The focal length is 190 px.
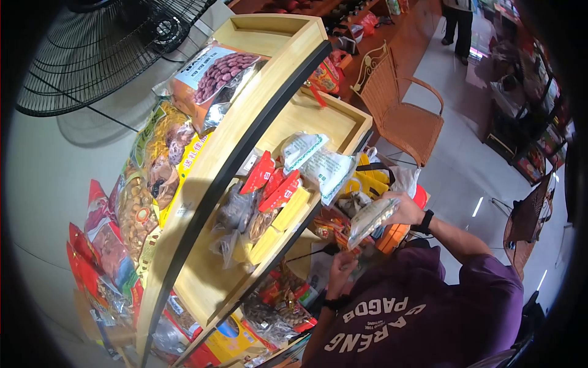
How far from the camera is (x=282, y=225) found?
0.56 meters

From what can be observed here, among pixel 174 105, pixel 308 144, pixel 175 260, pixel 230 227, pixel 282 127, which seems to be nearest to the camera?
pixel 174 105

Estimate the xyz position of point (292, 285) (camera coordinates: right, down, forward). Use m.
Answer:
(-0.005, 0.576, 0.920)

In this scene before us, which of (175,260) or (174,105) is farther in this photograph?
(175,260)

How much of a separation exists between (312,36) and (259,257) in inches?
24.55

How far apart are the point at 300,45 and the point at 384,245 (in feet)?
2.56

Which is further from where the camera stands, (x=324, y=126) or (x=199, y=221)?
(x=324, y=126)

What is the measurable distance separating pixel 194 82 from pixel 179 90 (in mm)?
49

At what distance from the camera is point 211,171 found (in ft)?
1.02

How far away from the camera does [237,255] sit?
0.59 m

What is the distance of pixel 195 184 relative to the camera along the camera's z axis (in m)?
0.30

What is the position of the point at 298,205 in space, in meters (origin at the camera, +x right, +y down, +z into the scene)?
(0.015, 0.075, 0.562)

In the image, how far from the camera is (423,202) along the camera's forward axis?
638 millimetres

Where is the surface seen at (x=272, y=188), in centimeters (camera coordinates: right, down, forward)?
(-5.7, 2.1, 50.9)

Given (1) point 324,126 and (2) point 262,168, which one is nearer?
(2) point 262,168

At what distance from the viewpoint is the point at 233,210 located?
605mm

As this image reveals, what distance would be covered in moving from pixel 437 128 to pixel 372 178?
34.30 inches

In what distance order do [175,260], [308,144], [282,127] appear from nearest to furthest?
1. [175,260]
2. [308,144]
3. [282,127]

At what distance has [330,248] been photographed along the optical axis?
3.045ft

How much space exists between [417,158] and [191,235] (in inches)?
45.09

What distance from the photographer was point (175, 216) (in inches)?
11.75

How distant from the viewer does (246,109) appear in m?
0.29

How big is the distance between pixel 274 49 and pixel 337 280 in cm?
65.5
